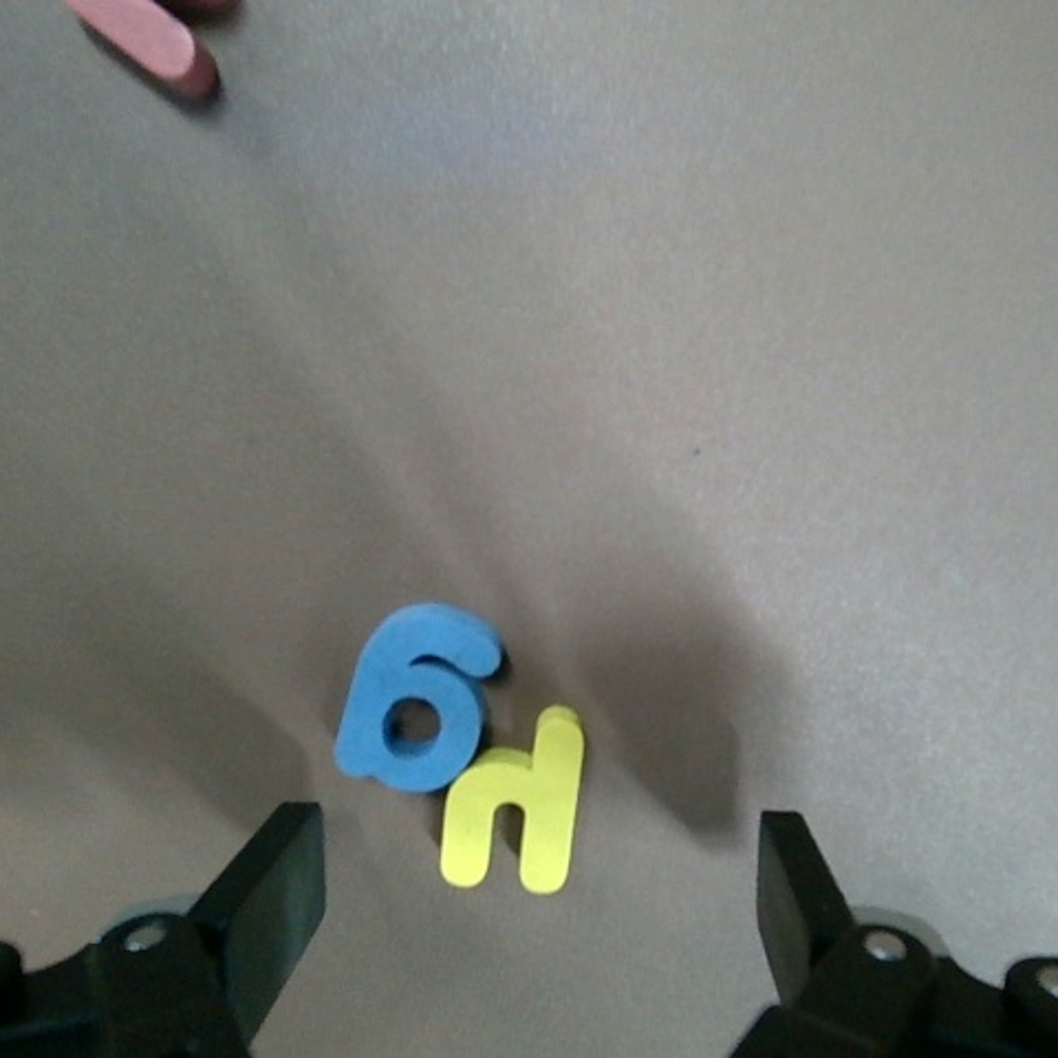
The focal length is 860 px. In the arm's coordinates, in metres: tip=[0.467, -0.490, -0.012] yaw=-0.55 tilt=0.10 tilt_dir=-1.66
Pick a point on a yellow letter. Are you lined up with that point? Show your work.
Yellow letter: pixel (536, 781)
Going straight down, the gripper lands at: (541, 861)
Error right in the picture ≈ 0.000 m
Error up in the picture ≈ 0.023 m
Picture right, in the arm's axes = (cos(yaw), sin(yaw)) = (cos(-0.55), sin(-0.55)) = (0.853, -0.523)
Picture up, in the arm's axes = (-sin(yaw), cos(yaw)) = (0.523, 0.853)
Move = error right × picture right + error up × picture up = 0.000 × (0.853, -0.523) + 0.023 × (0.523, 0.853) = (0.012, 0.020) m
Goal = tip + move = (0.467, -0.490) + (0.012, 0.020) = (0.479, -0.470) m
Length of the move = √(0.012² + 0.020²) = 0.023 m
Lined up (within 0.02 m)? 0.023 ≥ 0.02, so no
